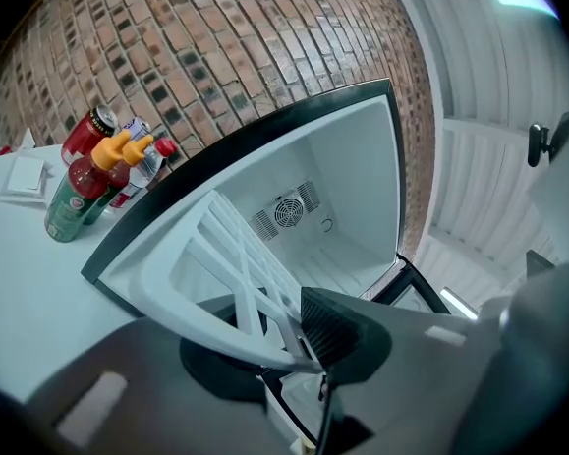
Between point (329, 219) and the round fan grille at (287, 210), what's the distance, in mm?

156 millimeters.

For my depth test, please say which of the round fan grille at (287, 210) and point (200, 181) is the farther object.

The round fan grille at (287, 210).

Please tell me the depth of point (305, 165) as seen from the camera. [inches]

13.8 inches.

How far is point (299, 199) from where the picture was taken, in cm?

38.7 centimeters.

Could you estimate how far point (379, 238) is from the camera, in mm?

327 millimeters.

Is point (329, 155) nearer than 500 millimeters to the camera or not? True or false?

True.

